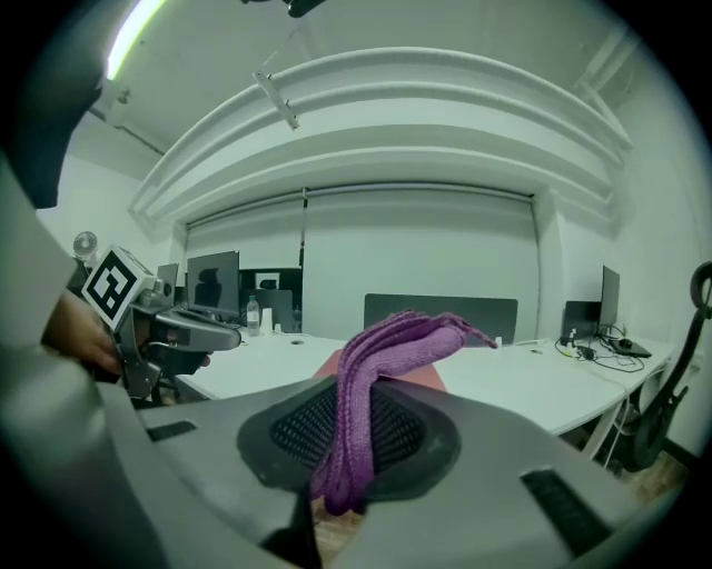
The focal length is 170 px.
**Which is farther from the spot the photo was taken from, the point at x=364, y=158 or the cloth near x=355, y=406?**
The point at x=364, y=158 is further away.

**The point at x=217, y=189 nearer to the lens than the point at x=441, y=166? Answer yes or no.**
No.

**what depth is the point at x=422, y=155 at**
Close to 80.6 centimeters.

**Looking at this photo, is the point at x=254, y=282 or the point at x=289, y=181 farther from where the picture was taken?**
The more distant is the point at x=254, y=282.

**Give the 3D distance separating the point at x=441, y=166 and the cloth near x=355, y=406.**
The distance is about 121.2 centimeters.

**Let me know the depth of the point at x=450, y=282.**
98.0 centimeters.

